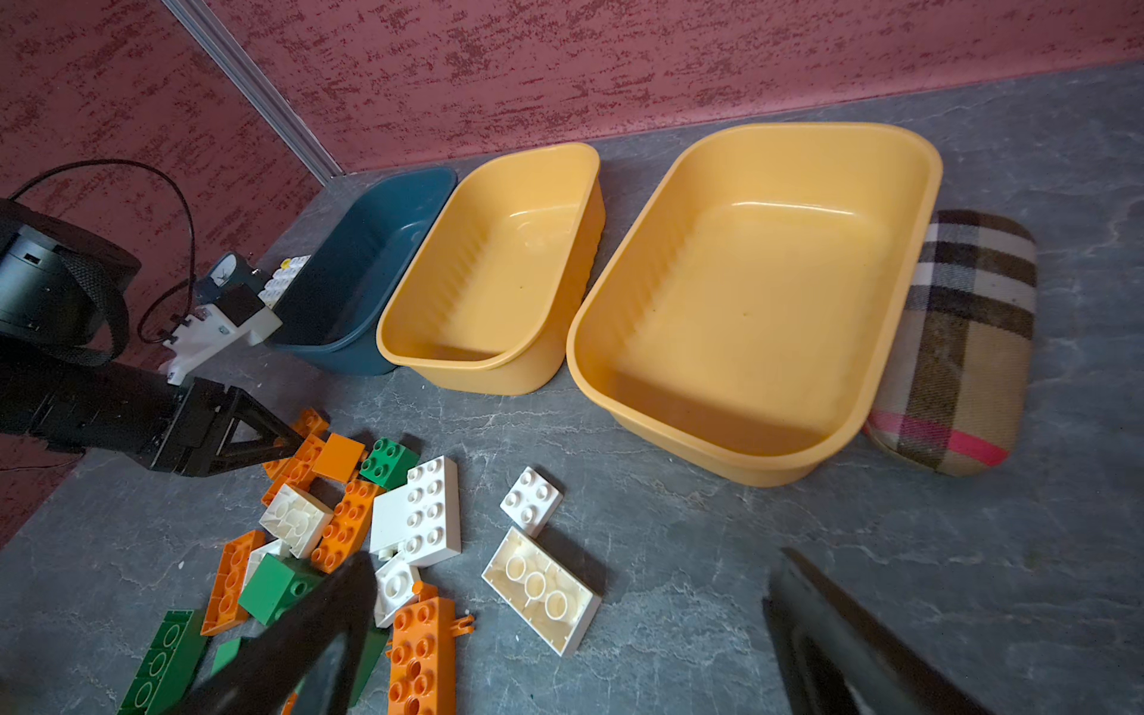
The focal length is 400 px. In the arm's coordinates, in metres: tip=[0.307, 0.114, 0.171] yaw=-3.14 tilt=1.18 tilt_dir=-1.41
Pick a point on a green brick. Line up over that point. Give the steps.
Green brick: pixel (391, 460)
Where the gripper would land: (670, 648)
Error right in the image: about -0.200 m
Error up in the image: about 0.118 m
Image right, in the arm's axes = (cos(yaw), sin(yaw)) = (cos(-3.14), sin(-3.14)) = (-1.000, -0.002)
Image up, in the arm's axes = (-sin(yaw), cos(yaw)) = (0.002, -1.000)
Move = error right * image right + error up * image up = -0.200 * (-1.000, -0.002) + 0.118 * (0.002, -1.000) = (0.200, -0.118) m
New position = tip + move = (0.307, 0.114) + (0.200, -0.118) = (0.507, -0.004) m
Distance to move = sqrt(0.200^2 + (-0.118)^2) = 0.232 m
Lined up already (within 0.02 m)? 0.232 >= 0.02, so no
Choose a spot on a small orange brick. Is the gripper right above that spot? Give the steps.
Small orange brick: pixel (343, 453)
Where the gripper would land: (670, 648)
Error right in the image: about -0.242 m
Error up in the image: about 0.125 m
Image right, in the arm's axes = (cos(yaw), sin(yaw)) = (cos(-3.14), sin(-3.14)) = (-1.000, -0.002)
Image up, in the arm's axes = (-sin(yaw), cos(yaw)) = (0.002, -1.000)
Move = error right * image right + error up * image up = -0.242 * (-1.000, -0.002) + 0.125 * (0.002, -1.000) = (0.242, -0.125) m
New position = tip + move = (0.307, 0.114) + (0.242, -0.125) = (0.549, -0.011) m
Distance to move = sqrt(0.242^2 + (-0.125)^2) = 0.272 m
Lined up (within 0.02 m)? 0.272 >= 0.02, so no
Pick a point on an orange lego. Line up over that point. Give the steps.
Orange lego: pixel (228, 614)
Where the gripper would land: (670, 648)
Error right in the image: about -0.329 m
Error up in the image: about 0.025 m
Image right, in the arm's axes = (cos(yaw), sin(yaw)) = (cos(-3.14), sin(-3.14)) = (-1.000, -0.002)
Image up, in the arm's axes = (-sin(yaw), cos(yaw)) = (0.002, -1.000)
Move = error right * image right + error up * image up = -0.329 * (-1.000, -0.002) + 0.025 * (0.002, -1.000) = (0.329, -0.024) m
New position = tip + move = (0.307, 0.114) + (0.329, -0.024) = (0.636, 0.090) m
Distance to move = sqrt(0.329^2 + (-0.024)^2) = 0.330 m
Lined up already (within 0.02 m)? 0.330 >= 0.02, so no
